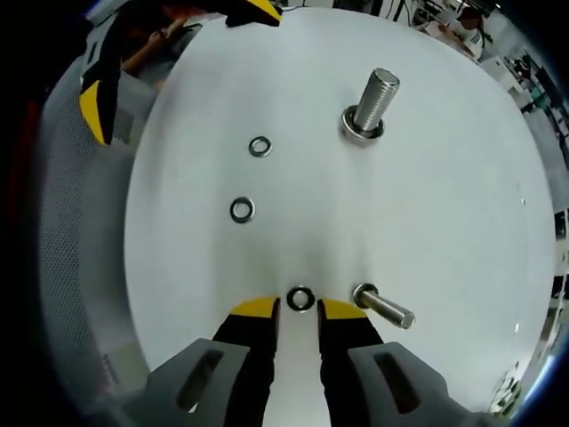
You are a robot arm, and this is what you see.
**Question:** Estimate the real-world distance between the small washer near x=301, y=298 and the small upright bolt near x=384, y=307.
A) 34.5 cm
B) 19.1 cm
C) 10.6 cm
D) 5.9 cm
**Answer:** D

